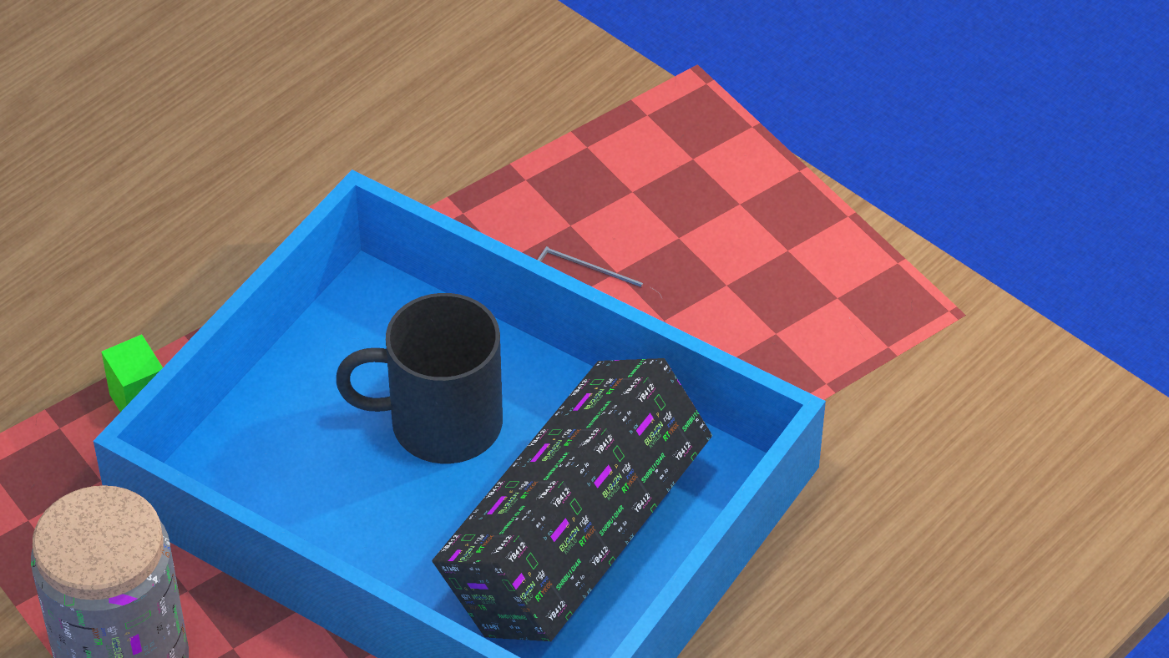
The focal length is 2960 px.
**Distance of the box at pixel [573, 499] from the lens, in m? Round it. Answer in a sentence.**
I'd say 2.0m.

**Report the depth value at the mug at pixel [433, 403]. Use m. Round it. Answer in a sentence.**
I'd estimate 2.0m.

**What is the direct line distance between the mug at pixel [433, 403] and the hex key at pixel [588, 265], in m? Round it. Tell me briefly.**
About 0.2m apart.

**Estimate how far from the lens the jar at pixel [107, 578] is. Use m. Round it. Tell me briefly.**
Roughly 1.8m from the viewpoint.

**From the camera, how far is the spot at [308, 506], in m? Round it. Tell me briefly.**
Maybe 2.1m.

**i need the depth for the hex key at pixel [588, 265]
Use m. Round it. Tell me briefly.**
Maybe 2.2m.

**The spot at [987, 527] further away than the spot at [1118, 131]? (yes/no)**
No

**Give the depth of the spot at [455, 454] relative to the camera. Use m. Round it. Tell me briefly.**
Roughly 2.1m from the viewpoint.

